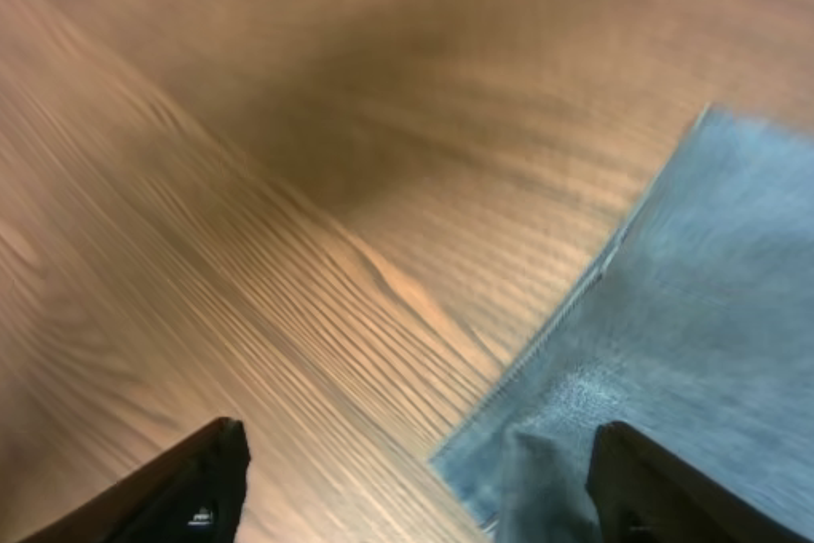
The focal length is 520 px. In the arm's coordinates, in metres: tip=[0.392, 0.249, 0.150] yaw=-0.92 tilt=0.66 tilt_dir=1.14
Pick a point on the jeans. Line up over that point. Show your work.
Jeans: at (758, 293)
Going straight down, the gripper lands at: (537, 376)
Offset right in the picture ≈ 0.095 m
Offset up in the picture ≈ 0.039 m
Picture right, in the arm's axes = (cos(yaw), sin(yaw)) = (cos(-0.92), sin(-0.92)) = (0.606, -0.796)
Picture up, in the arm's axes = (-sin(yaw), cos(yaw)) = (0.796, 0.606)
Move = offset right × picture right + offset up × picture up = 0.095 × (0.606, -0.796) + 0.039 × (0.796, 0.606) = (0.089, -0.052) m
New position = tip + move = (0.392, 0.249) + (0.089, -0.052) = (0.481, 0.197) m
Distance to move = √(0.089² + (-0.052)²) = 0.103 m
Lined up before moving (within 0.02 m)? 0.103 ≥ 0.02, so no
